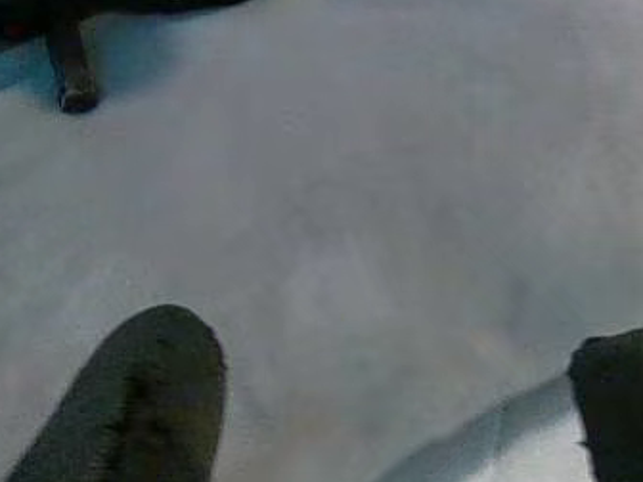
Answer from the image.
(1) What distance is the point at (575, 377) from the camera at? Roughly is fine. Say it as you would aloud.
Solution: Ten centimetres
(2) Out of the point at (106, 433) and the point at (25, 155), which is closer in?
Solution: The point at (106, 433)
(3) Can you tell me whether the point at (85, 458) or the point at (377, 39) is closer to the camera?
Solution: The point at (85, 458)
